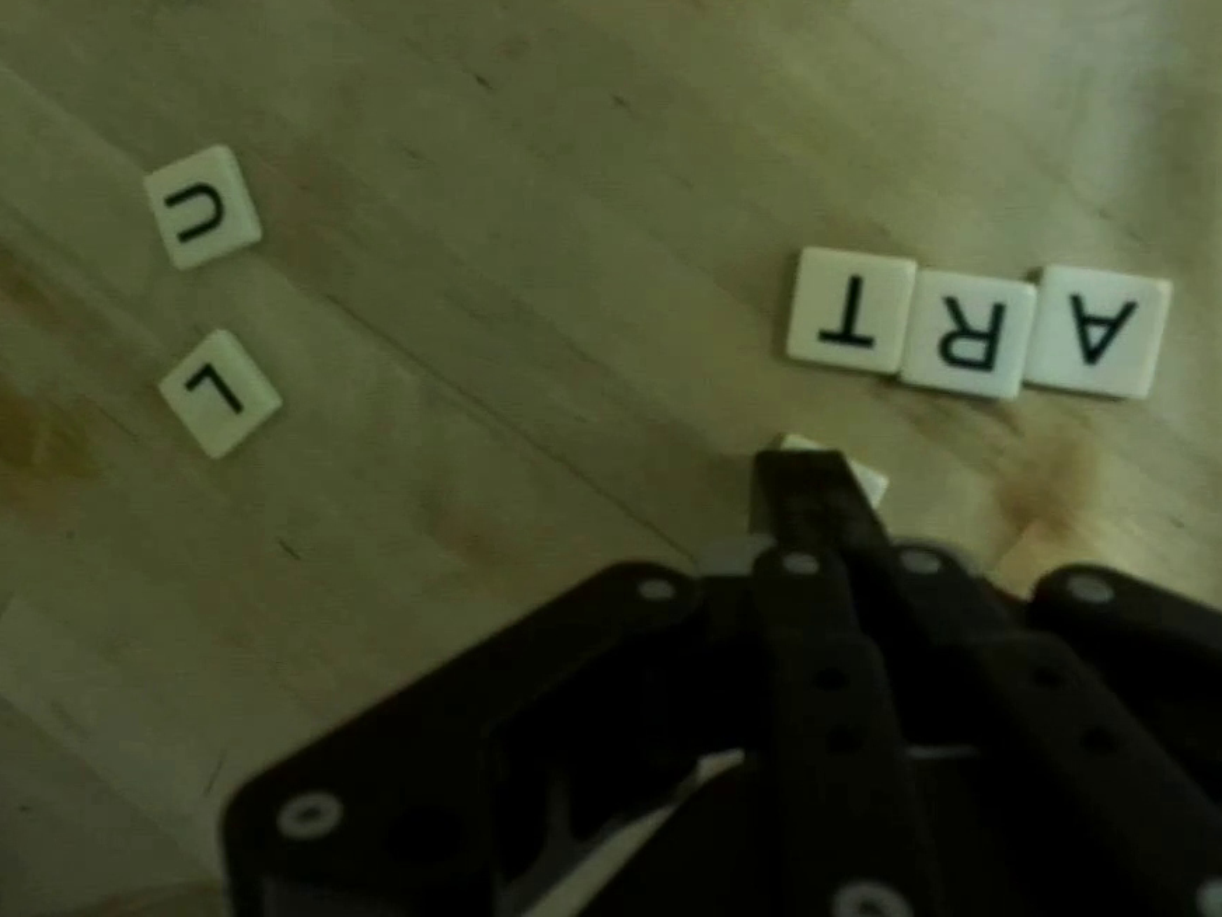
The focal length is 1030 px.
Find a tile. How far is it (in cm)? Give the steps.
Position in the image: (1102, 309)
Edges: (1034, 322), (1160, 341)
Apparent size = √((1160 − 1034)² + (341 − 322)²) = 127 px
Physical size ≈ 1.9 cm
Distance from the camera = focal length × physical size ÷ apparent size = 1030 × 1.9 ÷ 127 = 15.4 cm
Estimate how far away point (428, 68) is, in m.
0.183
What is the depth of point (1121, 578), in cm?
12.0
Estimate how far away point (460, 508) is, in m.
0.195
